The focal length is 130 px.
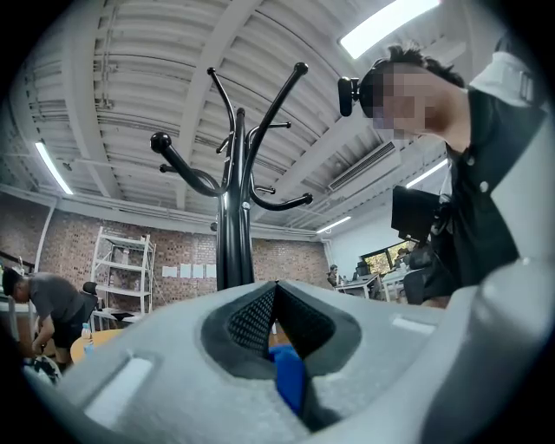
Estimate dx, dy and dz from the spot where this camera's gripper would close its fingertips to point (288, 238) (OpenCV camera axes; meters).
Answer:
(0.389, 0.670, 4.404)

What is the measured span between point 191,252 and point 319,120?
3518 mm

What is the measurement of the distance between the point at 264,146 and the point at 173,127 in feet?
4.52

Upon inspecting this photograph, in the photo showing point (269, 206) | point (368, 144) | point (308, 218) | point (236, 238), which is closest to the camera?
point (236, 238)

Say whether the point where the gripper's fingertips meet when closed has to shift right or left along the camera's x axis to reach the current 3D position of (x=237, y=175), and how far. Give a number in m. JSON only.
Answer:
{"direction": "left", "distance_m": 0.073}

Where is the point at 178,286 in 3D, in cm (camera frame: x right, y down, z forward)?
(-205.4, 142.8, 216.0)

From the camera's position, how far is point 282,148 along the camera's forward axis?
6.486 ft

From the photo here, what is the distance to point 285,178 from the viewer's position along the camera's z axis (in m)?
2.42

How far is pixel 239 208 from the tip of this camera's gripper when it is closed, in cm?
11.1

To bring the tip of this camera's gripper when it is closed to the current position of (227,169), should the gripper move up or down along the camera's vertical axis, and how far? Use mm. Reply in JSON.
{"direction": "up", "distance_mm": 134}

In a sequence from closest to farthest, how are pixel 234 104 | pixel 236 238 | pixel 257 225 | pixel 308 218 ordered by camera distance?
pixel 236 238 < pixel 234 104 < pixel 257 225 < pixel 308 218

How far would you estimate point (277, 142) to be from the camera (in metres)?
1.87

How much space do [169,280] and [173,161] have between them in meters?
3.21

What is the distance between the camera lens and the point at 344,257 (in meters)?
4.50

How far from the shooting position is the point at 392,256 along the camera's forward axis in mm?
3417

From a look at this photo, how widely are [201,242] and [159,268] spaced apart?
111.7 cm

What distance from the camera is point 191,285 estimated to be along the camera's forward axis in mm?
2323

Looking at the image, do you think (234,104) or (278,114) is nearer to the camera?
(234,104)

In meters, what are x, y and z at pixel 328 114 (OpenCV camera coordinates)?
(0.707, -1.441, 1.456)

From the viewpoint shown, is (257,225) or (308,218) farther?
(308,218)

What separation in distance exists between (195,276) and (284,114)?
3392mm

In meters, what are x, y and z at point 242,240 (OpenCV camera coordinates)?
(-0.044, 0.028, 0.161)

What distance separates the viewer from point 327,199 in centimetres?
297.7

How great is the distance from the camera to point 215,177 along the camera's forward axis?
2.30 meters

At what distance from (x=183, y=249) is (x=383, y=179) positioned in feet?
15.83

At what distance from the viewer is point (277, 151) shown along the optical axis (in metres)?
2.02

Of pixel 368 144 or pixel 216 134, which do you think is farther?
pixel 368 144
